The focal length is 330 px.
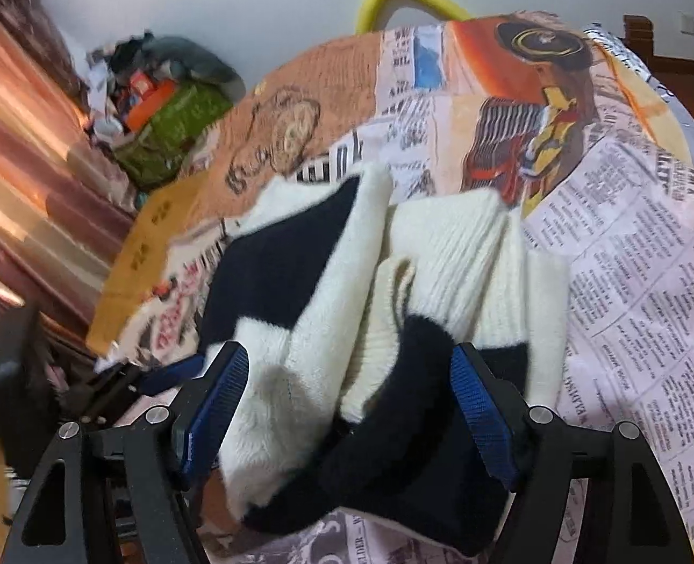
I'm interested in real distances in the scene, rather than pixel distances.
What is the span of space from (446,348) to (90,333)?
953 millimetres

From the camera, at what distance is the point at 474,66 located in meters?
0.380

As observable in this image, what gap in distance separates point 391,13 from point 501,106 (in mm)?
1132

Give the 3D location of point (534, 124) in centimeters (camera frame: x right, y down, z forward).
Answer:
(14.6, -12.1, 20.8)

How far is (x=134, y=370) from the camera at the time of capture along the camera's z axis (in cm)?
20.1

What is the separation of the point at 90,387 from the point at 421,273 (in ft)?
0.744

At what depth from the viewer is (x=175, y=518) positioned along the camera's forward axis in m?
0.043

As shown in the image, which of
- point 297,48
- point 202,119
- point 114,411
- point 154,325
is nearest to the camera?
point 114,411

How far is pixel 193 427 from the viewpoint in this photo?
68 millimetres

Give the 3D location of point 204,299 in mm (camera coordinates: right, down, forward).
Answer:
(-188, 25, 411)

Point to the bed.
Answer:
[651, 233]

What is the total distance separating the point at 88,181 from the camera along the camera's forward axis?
1348 mm

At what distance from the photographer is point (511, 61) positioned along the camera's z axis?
345 mm

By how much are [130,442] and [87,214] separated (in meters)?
1.831

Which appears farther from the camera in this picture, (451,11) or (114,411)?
(451,11)

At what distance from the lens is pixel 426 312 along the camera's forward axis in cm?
12.7

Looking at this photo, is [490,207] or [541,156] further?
[541,156]

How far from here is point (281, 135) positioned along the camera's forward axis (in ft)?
1.766
